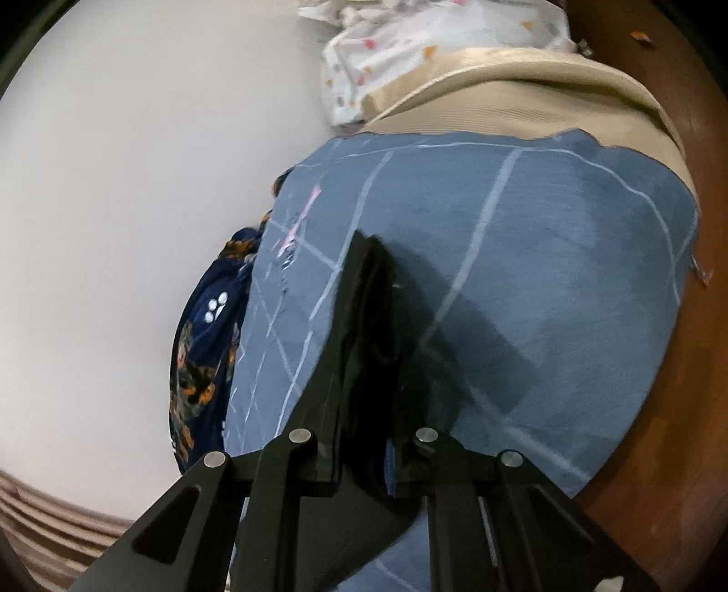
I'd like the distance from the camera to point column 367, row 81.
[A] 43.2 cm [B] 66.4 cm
[A] 43.2 cm
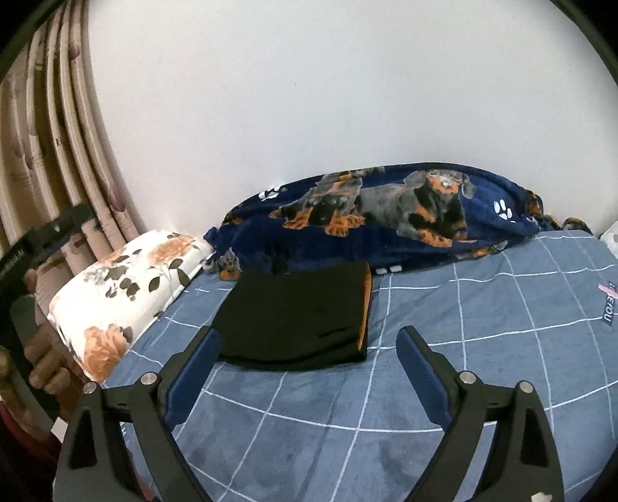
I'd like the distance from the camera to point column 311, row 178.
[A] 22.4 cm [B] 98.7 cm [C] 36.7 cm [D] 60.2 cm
[D] 60.2 cm
